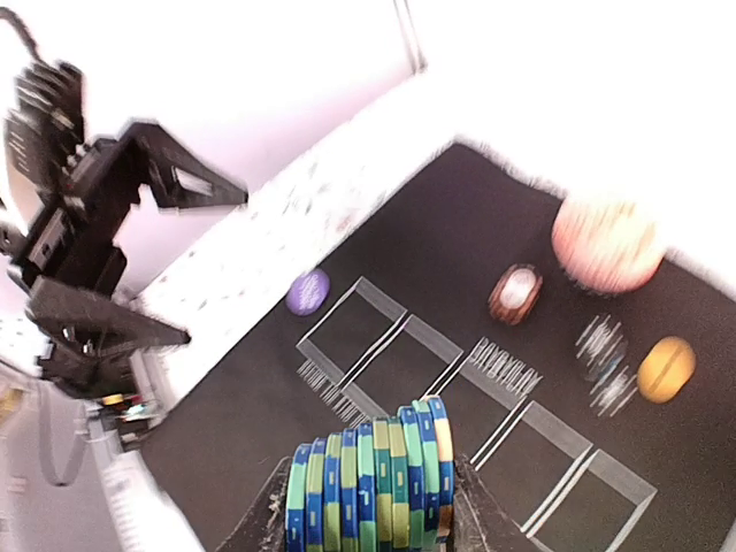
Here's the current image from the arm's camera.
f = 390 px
1. What depth does the camera see pixel (181, 381) at?
a: 29.1 centimeters
b: 46.3 centimeters
c: 18.3 centimeters
b: 46.3 centimeters
2. What's the depth to pixel (538, 349)?
a: 34.6 centimeters
b: 79.3 centimeters
c: 52.3 centimeters
a: 34.6 centimeters
3. Estimate how far pixel (538, 349) lies from pixel (181, 381) in the physical scene.
a: 71.3 centimeters
b: 15.8 centimeters
c: 26.1 centimeters
d: 43.2 centimeters
d: 43.2 centimeters
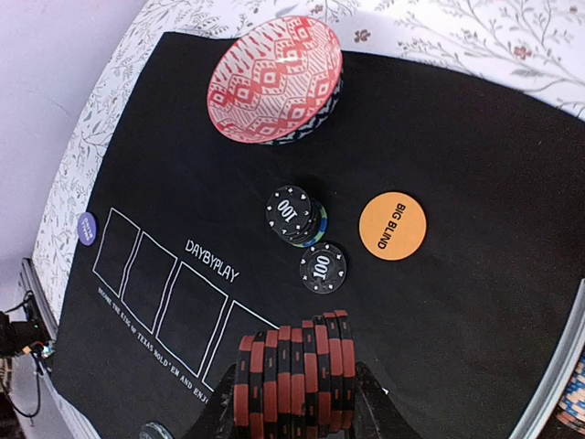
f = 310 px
4. What depth does the camera see pixel (523, 397) at?
a: 24.8 centimeters
b: 41.1 centimeters
c: 15.0 centimeters
c: 15.0 centimeters
5. What's the depth to pixel (224, 390)?
a: 10.3 centimeters
b: 5.0 centimeters
c: 7.2 centimeters
c: 7.2 centimeters
6. Estimate how far pixel (61, 208) lies from pixel (523, 397) in the physical scene.
a: 68.0 centimeters
b: 43.2 centimeters
a: 68.0 centimeters
